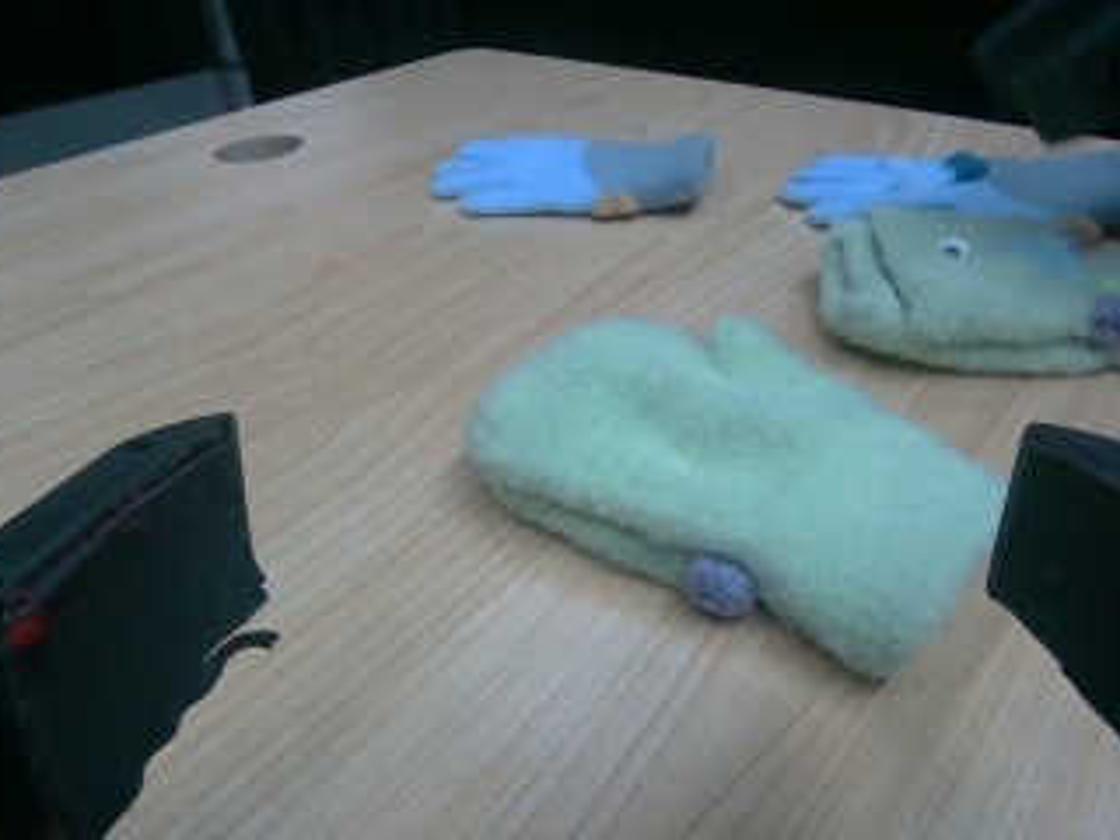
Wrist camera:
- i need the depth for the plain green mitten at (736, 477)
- It's 0.165 m away.
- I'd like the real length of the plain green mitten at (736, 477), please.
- It measures roughly 0.107 m.
